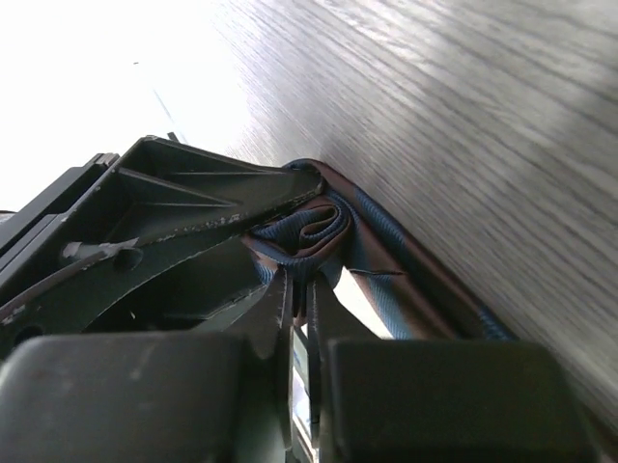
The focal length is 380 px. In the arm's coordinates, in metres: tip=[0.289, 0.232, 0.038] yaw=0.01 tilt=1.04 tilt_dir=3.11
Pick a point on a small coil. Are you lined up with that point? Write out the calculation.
Small coil: at (314, 227)
Where the gripper would land if lowered vertically: (335, 261)
Error right in the picture ~ -0.006 m
Error up in the picture ~ 0.018 m
Picture right, in the arm's axes = (cos(yaw), sin(yaw)) = (cos(0.01), sin(0.01)) = (1.000, 0.010)
Picture up, in the arm's axes = (-sin(yaw), cos(yaw)) = (-0.010, 1.000)
Move = error right * picture right + error up * picture up = -0.006 * (1.000, 0.010) + 0.018 * (-0.010, 1.000) = (-0.006, 0.018) m
Goal = tip + move = (0.289, 0.232) + (-0.006, 0.018) = (0.283, 0.250) m
Length of the move = sqrt((-0.006)**2 + 0.018**2) = 0.019 m
Lined up (within 0.02 m)? 0.019 < 0.02, so yes
